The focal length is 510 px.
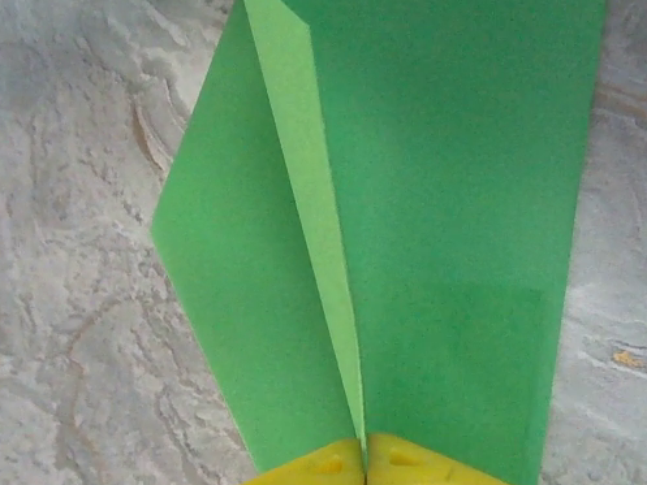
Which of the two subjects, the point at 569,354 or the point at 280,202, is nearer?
the point at 569,354

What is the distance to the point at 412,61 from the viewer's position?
0.398 ft

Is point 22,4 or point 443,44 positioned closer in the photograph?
point 443,44

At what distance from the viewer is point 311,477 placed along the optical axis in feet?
0.242

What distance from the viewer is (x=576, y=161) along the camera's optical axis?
103 mm

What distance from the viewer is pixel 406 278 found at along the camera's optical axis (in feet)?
0.342

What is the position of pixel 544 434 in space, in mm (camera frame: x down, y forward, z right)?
(35, 88, 40)

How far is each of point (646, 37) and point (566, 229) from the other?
0.049 meters

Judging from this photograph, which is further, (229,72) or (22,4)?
(22,4)

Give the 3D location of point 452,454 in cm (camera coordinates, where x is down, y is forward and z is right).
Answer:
(3.9, 9.1, 2.4)

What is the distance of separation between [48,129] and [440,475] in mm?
145

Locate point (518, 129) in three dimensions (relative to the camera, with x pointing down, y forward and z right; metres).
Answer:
(-0.024, 0.108, 0.042)

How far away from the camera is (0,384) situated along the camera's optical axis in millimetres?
129

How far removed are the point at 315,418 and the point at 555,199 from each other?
6.6 centimetres

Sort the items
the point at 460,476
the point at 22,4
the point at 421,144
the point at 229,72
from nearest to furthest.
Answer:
the point at 460,476
the point at 421,144
the point at 229,72
the point at 22,4

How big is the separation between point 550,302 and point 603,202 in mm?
24

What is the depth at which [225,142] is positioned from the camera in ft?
0.437

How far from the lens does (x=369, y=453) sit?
3.17 inches

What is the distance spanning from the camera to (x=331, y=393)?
0.103 meters

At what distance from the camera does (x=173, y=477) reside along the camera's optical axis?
10.7 cm

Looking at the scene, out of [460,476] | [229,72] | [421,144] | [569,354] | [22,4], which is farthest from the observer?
[22,4]

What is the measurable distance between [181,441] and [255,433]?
17 mm

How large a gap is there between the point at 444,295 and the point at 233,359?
0.048 meters
